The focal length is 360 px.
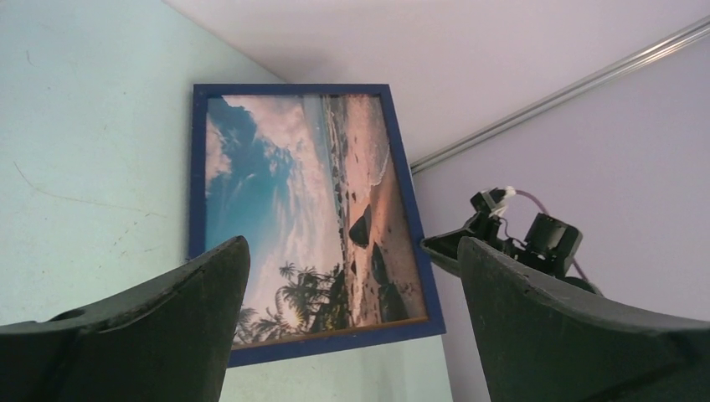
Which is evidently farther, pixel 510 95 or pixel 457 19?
pixel 510 95

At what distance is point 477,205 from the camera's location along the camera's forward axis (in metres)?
0.600

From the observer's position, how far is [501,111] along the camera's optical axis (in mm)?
970

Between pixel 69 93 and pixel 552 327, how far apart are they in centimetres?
57.0

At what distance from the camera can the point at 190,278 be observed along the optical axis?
9.7 cm

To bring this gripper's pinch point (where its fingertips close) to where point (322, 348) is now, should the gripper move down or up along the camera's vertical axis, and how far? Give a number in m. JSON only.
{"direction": "down", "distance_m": 0.169}

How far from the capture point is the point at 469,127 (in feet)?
3.369

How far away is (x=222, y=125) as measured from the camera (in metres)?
0.555

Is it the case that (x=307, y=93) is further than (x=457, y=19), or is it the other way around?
(x=457, y=19)

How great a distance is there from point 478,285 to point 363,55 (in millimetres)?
730

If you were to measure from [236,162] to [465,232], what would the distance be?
0.362m

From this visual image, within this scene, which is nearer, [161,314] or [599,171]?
[161,314]

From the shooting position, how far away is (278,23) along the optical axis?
67.9 cm

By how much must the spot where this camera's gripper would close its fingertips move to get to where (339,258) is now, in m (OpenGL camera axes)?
(-0.023, -0.062, -0.366)

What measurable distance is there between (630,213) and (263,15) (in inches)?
33.83

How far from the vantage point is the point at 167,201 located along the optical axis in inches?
19.35

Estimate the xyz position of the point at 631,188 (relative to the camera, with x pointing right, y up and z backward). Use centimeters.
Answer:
(60.3, 3.0, -78.1)

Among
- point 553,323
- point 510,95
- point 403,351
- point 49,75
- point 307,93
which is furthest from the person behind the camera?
point 510,95

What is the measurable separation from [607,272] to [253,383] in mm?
747

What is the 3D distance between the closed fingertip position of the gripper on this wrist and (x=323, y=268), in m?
0.366

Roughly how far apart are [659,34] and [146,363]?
1.060m

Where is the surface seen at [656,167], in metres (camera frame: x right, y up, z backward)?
(0.641, 0.074, -0.761)

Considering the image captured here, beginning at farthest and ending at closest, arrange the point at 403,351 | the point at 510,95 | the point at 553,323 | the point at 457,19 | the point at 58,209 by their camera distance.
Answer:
the point at 510,95
the point at 403,351
the point at 457,19
the point at 58,209
the point at 553,323

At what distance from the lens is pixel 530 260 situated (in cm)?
53.7

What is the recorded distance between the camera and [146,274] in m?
0.440

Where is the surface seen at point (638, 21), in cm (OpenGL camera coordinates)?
(58.0, 37.3, -73.4)

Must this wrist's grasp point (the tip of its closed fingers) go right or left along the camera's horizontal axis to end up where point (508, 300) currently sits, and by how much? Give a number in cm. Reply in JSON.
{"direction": "right", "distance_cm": 4.2}
